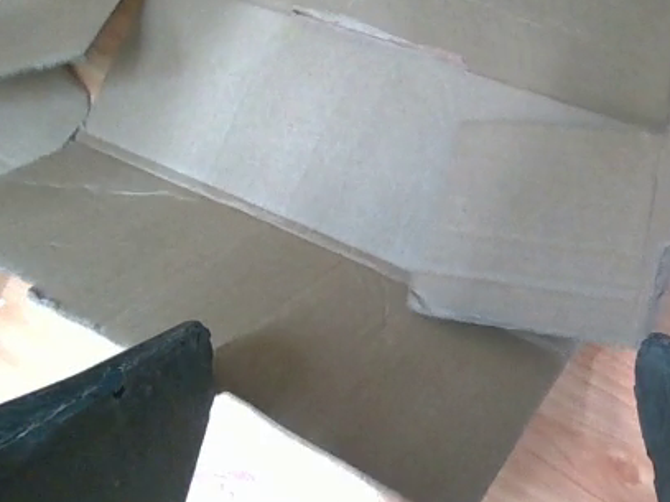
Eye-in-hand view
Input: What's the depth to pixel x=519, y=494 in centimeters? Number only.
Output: 18.0
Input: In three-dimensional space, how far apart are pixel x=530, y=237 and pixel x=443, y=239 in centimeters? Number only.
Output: 2.4
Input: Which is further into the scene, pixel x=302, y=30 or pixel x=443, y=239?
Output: pixel x=302, y=30
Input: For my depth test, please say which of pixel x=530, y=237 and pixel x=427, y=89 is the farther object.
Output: pixel x=427, y=89
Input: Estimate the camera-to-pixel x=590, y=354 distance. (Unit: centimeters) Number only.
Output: 17.9
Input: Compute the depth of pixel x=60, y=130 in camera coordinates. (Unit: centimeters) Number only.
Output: 24.9
